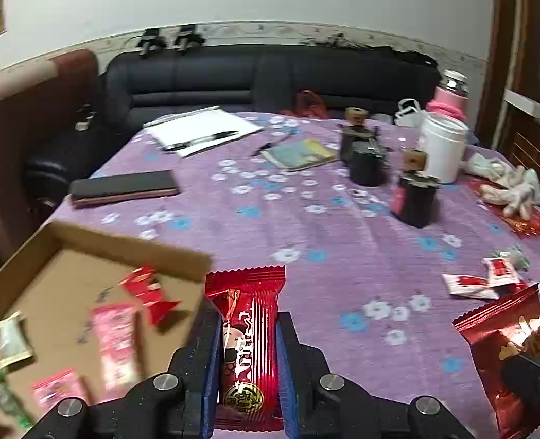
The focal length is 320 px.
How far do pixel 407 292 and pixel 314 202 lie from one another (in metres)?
0.18

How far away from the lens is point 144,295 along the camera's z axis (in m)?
0.25

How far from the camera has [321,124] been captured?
2.165ft

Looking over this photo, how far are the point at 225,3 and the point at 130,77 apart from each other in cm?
64.1

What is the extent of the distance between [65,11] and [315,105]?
164.6 centimetres

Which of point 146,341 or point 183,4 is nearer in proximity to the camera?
point 146,341

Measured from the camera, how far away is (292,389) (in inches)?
3.00

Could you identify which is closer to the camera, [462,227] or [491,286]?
[491,286]

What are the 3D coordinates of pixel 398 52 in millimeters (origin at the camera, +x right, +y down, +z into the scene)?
(694, -886, 1411)

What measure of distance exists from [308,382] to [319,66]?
1535 millimetres

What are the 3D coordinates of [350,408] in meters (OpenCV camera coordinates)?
(0.021, 0.046, 0.067)

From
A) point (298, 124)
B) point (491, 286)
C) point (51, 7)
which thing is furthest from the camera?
point (51, 7)

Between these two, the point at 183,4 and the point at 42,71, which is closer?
the point at 42,71

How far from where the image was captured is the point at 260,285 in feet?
0.40

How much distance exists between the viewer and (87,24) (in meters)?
1.39

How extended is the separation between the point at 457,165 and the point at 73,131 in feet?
5.02

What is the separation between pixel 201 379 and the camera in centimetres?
7.8

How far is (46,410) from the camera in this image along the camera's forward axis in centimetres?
15.3

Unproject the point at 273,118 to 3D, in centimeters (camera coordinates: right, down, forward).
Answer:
(1.0, -22.4, 67.8)

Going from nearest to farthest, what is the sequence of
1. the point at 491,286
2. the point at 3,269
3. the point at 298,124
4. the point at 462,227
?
the point at 3,269
the point at 491,286
the point at 462,227
the point at 298,124

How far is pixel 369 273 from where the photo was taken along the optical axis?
0.32 metres

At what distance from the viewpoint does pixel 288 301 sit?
0.29m

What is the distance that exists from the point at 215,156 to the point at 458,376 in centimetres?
48.3
